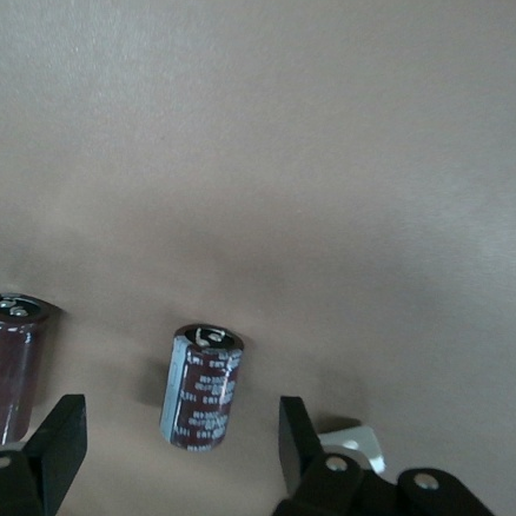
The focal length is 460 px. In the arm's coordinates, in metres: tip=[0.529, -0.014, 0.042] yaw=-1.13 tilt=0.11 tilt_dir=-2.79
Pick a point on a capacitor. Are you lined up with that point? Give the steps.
Capacitor: at (203, 385)
Going straight down, the gripper lands at: (185, 397)
Error right in the picture ≈ 0.008 m
Error up in the picture ≈ 0.005 m
Picture right, in the arm's axes = (cos(yaw), sin(yaw)) = (cos(-1.13), sin(-1.13)) = (0.427, -0.904)
Picture up, in the arm's axes = (-sin(yaw), cos(yaw)) = (0.904, 0.427)
Move = error right × picture right + error up × picture up = 0.008 × (0.427, -0.904) + 0.005 × (0.904, 0.427) = (0.008, -0.005) m
Goal = tip + move = (0.529, -0.014) + (0.008, -0.005) = (0.537, -0.019) m
Length of the move = √(0.008² + (-0.005)²) = 0.009 m
Lined up (within 0.02 m)? 0.009 < 0.02, so yes
